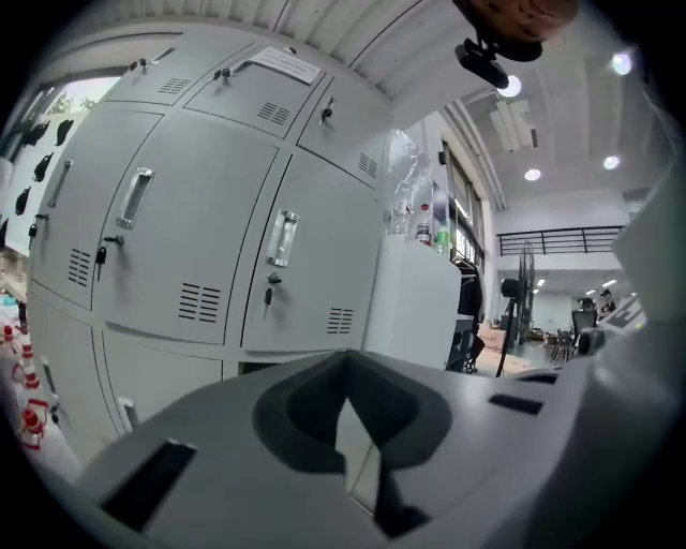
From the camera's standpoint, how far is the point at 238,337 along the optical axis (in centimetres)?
25.7

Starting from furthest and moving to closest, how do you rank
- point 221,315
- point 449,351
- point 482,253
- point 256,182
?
point 482,253
point 449,351
point 256,182
point 221,315

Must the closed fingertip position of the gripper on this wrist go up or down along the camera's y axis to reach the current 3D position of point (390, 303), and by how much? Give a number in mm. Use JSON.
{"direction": "down", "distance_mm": 27}

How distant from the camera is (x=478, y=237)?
3711mm

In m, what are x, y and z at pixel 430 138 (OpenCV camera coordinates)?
(1.210, -1.856, 1.680)

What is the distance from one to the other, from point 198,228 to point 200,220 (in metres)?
0.015

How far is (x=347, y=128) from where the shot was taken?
387 millimetres

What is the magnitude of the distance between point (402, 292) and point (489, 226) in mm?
5680

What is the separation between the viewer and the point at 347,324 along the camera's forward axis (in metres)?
0.386

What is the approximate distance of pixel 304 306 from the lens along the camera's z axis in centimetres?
32.1

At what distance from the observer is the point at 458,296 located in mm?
662

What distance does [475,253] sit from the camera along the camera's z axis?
143.43 inches

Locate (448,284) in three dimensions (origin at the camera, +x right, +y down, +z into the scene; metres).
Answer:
(0.432, 0.047, 0.589)

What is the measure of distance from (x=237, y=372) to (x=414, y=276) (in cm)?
48.7

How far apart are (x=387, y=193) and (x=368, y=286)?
300mm

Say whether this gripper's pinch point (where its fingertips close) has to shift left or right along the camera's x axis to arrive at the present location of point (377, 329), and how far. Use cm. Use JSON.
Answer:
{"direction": "right", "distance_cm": 8.8}

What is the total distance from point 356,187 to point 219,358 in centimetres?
49.7

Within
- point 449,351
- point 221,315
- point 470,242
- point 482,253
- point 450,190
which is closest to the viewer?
point 221,315

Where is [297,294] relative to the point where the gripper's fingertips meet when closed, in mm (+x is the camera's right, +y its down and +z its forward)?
(-97, -11, 202)

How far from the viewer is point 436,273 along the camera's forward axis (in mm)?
523

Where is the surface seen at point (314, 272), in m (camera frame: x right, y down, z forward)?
(-0.058, -0.001, 0.333)

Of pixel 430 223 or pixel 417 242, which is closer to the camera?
pixel 417 242

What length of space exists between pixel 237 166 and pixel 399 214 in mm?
491

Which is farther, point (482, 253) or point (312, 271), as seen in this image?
point (482, 253)

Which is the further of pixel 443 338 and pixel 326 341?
pixel 443 338

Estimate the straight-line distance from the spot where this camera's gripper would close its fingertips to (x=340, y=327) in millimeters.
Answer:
275

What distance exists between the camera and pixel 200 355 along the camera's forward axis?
0.711ft
